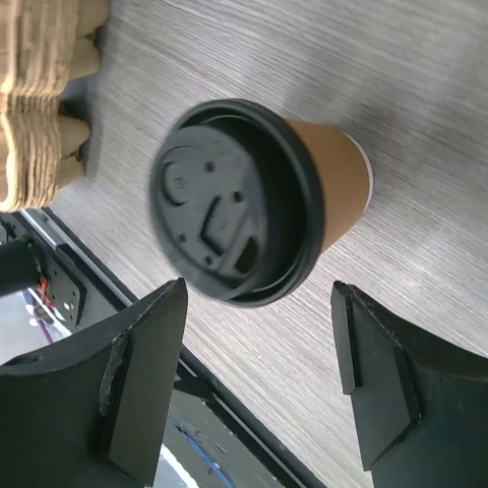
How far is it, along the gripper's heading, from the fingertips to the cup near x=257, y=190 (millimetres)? Still 22 millimetres.
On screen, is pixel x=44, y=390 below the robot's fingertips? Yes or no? Yes.
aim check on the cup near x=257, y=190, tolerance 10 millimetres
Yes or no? no
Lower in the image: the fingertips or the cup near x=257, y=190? The fingertips are lower in the image.
